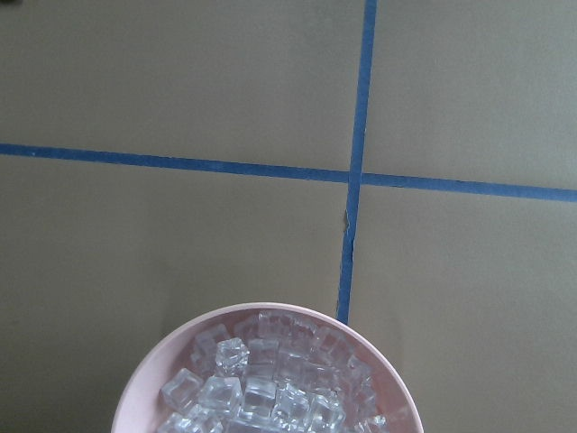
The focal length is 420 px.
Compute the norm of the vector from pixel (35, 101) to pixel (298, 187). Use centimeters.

25.4 centimeters.

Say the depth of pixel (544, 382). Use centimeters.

34.8 centimeters.

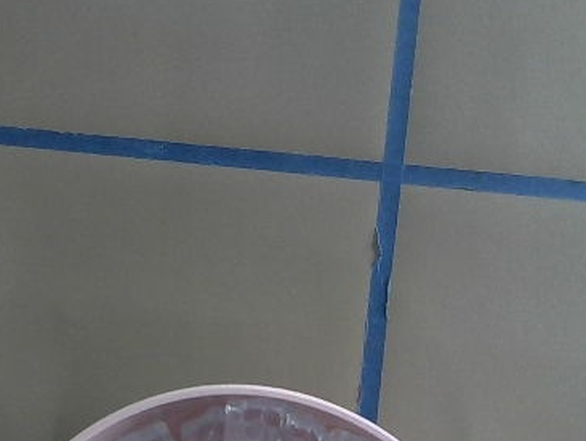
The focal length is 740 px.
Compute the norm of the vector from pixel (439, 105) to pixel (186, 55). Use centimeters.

13.2 centimeters.

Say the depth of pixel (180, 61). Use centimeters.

38.1 centimeters.

